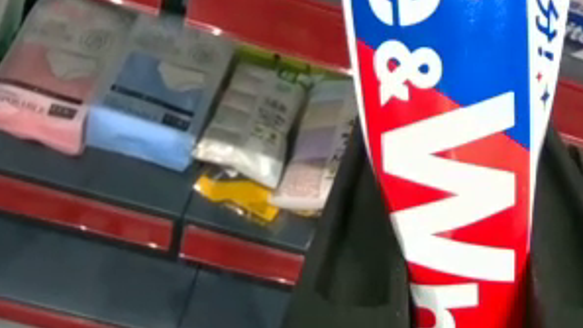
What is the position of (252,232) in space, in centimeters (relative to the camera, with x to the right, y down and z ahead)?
(-4.5, 7.8, 75.8)

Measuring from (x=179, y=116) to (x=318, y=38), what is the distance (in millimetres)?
400

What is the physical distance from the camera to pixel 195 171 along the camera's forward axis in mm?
774

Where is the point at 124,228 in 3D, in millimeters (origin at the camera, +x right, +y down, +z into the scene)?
(-186, 72, 768)

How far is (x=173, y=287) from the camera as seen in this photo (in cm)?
110.1

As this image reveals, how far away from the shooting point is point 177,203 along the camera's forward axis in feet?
2.497

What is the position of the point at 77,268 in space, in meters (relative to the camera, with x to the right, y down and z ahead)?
(-0.337, 0.165, 1.099)

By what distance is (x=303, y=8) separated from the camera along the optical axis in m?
0.380

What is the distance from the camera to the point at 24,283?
3.558 feet

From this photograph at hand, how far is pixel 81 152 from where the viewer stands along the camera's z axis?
2.502 feet

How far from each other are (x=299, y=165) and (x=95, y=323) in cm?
51.1

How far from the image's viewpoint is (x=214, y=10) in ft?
1.285

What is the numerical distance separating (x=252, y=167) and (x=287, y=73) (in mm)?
142

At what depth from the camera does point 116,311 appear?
3.545 feet

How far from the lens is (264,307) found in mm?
1097

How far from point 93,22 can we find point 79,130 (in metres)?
0.140

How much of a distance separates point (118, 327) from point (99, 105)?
1.492 ft

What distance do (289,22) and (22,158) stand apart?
18.72 inches
